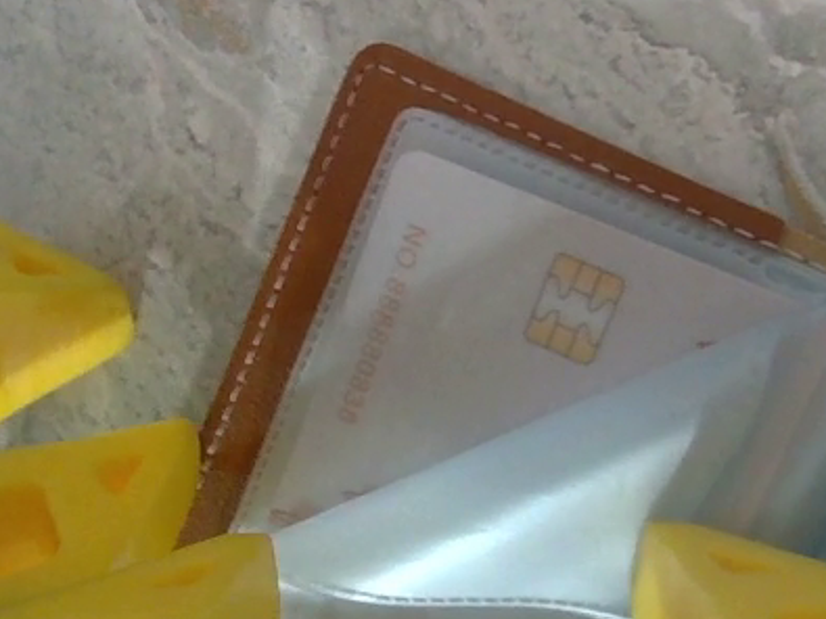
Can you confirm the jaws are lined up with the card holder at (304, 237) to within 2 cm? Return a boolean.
false

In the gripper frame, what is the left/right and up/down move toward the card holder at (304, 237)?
In the tool frame, pointing the fingers straight at the card holder at (304, 237) calls for a shift of 2.0 cm to the left and 2.8 cm up.

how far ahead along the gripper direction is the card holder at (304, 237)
Ignoring sideways offset, the card holder at (304, 237) is ahead of the fingertips along the tool axis by 3.1 cm.

